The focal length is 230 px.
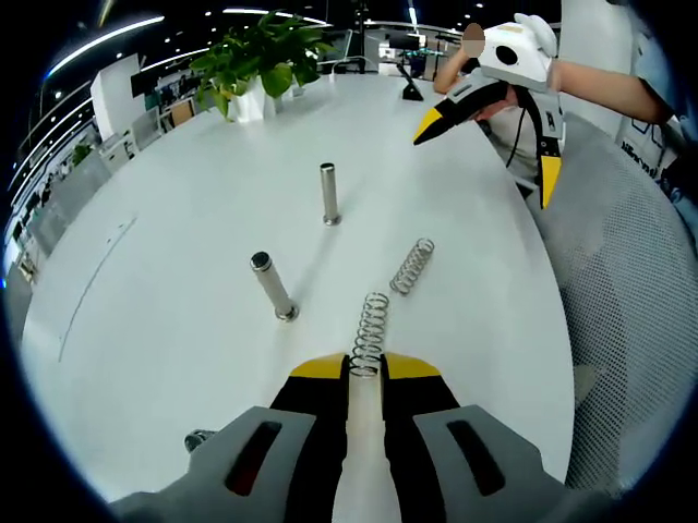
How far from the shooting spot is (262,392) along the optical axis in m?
0.117

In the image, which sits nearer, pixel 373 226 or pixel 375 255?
pixel 375 255

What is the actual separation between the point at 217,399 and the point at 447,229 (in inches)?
9.37

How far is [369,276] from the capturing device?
0.176 meters

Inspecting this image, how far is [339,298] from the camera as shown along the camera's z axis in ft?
0.536

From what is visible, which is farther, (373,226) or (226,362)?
(373,226)

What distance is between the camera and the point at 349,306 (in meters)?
0.159

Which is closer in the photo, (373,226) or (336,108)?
(373,226)

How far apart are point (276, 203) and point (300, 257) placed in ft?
0.287

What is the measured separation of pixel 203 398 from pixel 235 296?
0.277ft

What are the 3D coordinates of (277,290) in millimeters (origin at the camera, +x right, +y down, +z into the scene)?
(-47, 21, 128)

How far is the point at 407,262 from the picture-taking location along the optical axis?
0.173m

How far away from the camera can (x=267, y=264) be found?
0.111 metres

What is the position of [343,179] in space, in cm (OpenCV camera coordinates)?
(-1.9, -9.1, 26.7)

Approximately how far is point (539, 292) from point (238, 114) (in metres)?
0.704

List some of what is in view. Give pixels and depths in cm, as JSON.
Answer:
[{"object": "spring", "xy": [371, 324], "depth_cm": 14.6}]

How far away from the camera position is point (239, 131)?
44.0 centimetres

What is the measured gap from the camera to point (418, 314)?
154mm
